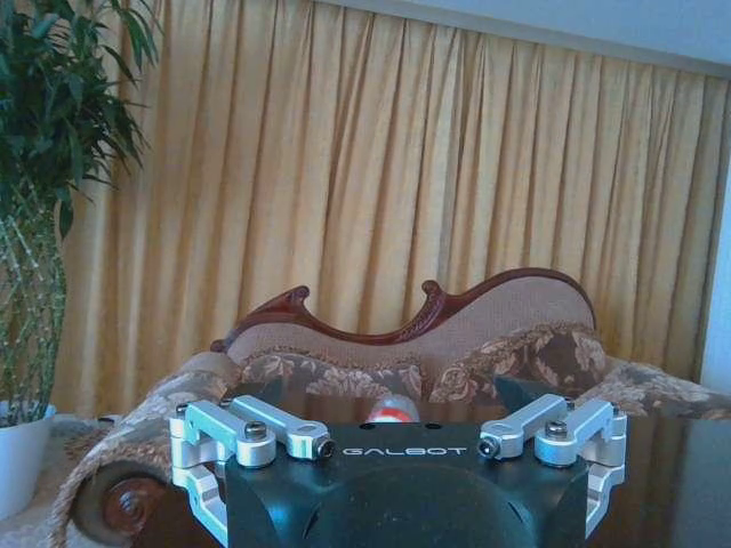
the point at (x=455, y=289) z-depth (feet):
8.3
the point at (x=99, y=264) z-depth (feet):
7.4
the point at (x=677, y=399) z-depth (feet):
4.8
